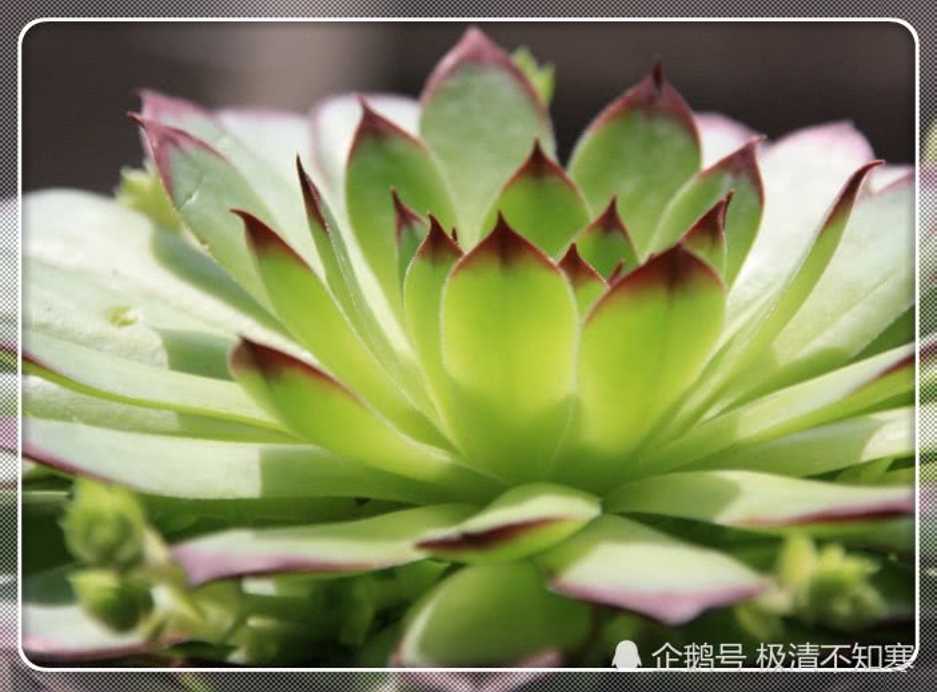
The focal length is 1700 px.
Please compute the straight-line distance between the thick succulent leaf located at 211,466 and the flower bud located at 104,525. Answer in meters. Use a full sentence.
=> The actual distance between the thick succulent leaf located at 211,466 and the flower bud located at 104,525 is close to 0.021 m.
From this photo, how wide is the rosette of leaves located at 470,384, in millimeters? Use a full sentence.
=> In reality, the rosette of leaves located at 470,384 is 95 mm wide.
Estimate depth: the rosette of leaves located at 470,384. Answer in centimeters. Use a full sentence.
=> Seen from the camera, the rosette of leaves located at 470,384 lies at a depth of 18.0 cm.
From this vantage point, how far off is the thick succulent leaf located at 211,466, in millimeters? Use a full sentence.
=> The thick succulent leaf located at 211,466 appears at a camera distance of 177 mm.
